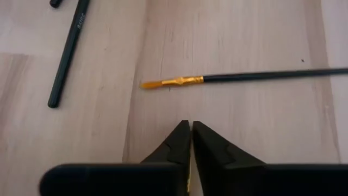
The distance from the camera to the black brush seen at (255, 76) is 0.111 meters.
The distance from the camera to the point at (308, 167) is 0.035 meters.
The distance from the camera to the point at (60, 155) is 0.101 meters.
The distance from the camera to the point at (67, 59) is 0.109 meters.
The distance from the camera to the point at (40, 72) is 0.109 meters.
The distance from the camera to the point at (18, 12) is 0.116 meters.
